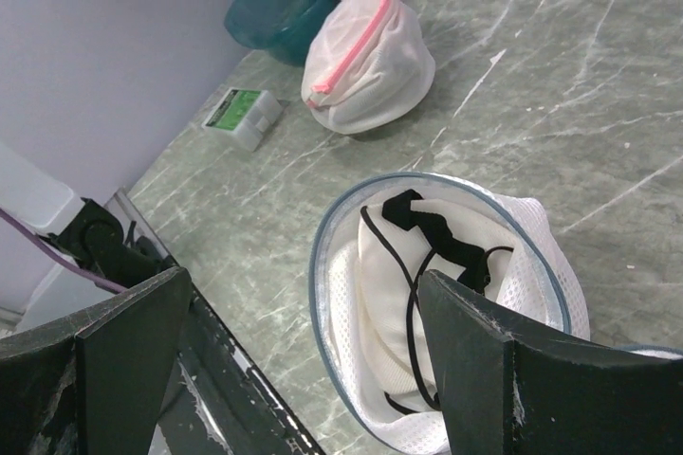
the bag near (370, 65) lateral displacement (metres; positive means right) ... +0.055
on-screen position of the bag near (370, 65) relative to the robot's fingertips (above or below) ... above
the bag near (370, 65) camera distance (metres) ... 0.412
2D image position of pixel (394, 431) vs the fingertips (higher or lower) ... lower
